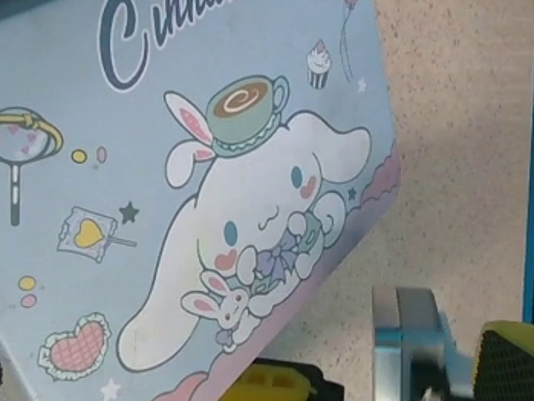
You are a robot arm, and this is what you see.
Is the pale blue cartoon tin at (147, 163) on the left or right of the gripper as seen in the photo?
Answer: left
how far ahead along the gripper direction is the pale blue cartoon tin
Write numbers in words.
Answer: seven centimetres
